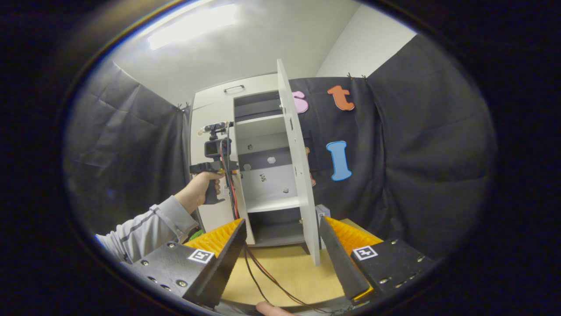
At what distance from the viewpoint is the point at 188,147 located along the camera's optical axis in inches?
21.70

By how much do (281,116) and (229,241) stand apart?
60.6 cm

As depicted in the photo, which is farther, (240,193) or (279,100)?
(279,100)

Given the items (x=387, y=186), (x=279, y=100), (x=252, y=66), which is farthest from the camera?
(x=252, y=66)

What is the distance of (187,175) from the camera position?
37.63 inches

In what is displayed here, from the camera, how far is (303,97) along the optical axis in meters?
0.959

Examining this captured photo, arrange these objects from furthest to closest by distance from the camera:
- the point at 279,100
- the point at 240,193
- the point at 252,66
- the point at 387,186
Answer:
the point at 252,66, the point at 387,186, the point at 279,100, the point at 240,193

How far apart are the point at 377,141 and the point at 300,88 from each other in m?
0.770

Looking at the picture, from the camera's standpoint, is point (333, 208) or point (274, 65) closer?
point (333, 208)

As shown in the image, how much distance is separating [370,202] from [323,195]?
0.447 m

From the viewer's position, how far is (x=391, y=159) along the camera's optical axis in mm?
826

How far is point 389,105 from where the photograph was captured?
709mm

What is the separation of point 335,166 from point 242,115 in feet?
2.461

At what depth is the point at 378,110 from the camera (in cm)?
85.5

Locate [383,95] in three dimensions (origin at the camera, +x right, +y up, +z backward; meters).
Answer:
(0.784, 0.579, -0.740)

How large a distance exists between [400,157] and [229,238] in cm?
110.3

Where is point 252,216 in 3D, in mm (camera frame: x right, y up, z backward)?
(-203, -436, -893)

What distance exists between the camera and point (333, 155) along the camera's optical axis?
0.935 metres

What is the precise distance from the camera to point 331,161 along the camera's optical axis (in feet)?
3.085

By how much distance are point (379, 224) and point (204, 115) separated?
1.636 m

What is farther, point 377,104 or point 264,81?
point 377,104

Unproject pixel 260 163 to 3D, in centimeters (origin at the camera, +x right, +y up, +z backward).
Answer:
(-13.0, -1.1, -86.6)

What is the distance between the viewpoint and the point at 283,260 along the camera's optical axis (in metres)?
0.517
